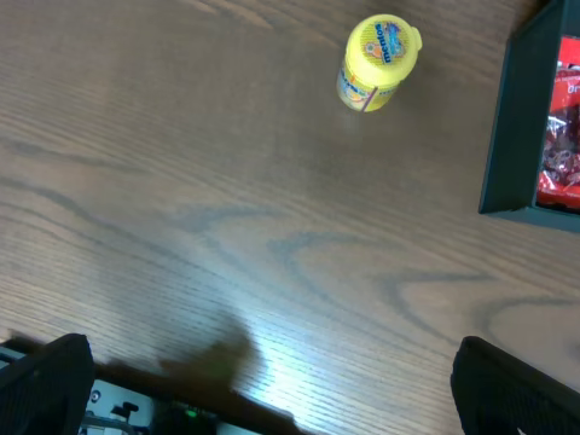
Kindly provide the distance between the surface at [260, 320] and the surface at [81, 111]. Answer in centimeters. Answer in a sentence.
The distance from the surface at [260, 320] to the surface at [81, 111] is 28.4 cm.
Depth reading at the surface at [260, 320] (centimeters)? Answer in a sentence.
The z-distance from the camera to the surface at [260, 320] is 38.9 cm.
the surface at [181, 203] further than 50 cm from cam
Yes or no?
No.
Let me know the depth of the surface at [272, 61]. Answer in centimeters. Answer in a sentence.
The range from the camera to the surface at [272, 61] is 40.3 cm.
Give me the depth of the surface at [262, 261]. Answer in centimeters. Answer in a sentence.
The surface at [262, 261] appears at a camera distance of 39.2 cm.
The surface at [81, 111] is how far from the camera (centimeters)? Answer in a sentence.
The photo places the surface at [81, 111] at a depth of 39.7 cm.
